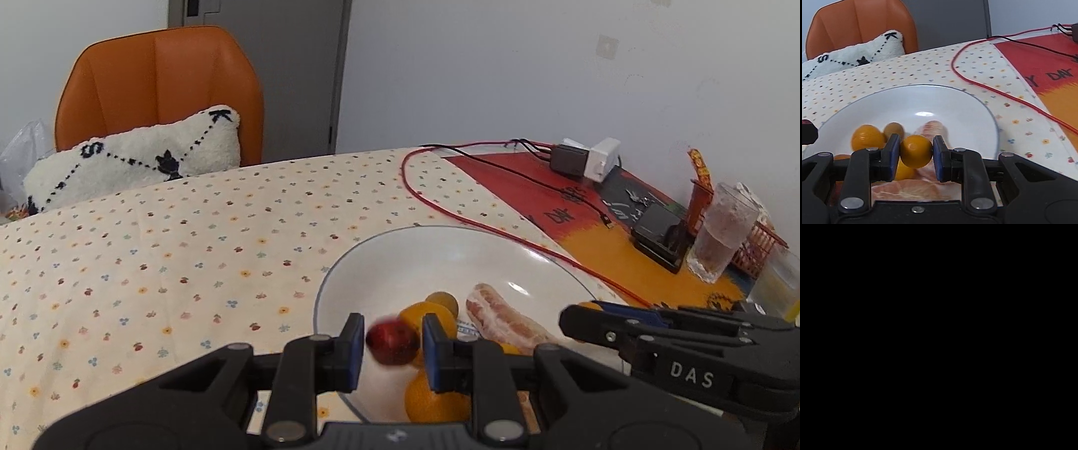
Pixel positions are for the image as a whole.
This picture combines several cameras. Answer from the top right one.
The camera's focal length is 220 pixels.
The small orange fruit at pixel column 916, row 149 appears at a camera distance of 12 cm.
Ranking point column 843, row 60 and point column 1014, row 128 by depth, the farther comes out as point column 843, row 60.
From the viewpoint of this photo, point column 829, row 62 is 76 cm away.
